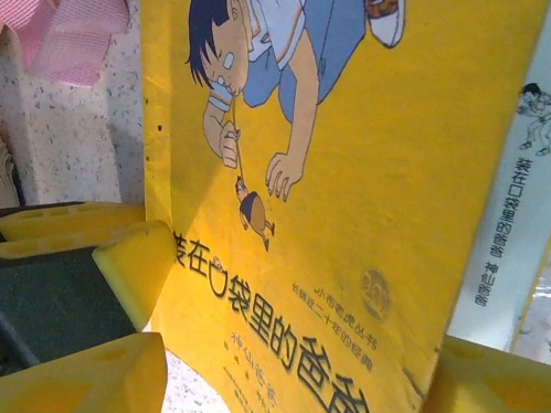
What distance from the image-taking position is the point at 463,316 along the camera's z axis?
0.446ft

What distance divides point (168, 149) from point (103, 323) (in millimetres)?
64

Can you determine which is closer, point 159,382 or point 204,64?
point 159,382

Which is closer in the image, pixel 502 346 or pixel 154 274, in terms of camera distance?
pixel 502 346

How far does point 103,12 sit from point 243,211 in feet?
0.324

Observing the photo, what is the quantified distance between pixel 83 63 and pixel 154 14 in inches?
1.85

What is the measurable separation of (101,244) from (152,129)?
4.7 cm

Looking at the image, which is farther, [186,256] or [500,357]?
[186,256]

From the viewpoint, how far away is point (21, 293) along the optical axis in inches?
5.13

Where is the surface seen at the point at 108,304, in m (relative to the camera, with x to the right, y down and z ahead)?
(-0.055, 0.032, 0.144)

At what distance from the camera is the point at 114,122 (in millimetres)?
191

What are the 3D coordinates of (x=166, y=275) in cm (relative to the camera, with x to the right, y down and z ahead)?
(-4.2, 2.6, 16.6)

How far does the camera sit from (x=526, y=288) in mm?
123

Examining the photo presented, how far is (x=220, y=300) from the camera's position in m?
0.148

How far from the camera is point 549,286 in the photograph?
0.393 ft

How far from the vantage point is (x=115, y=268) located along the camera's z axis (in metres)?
0.143

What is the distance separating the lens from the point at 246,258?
0.128 m
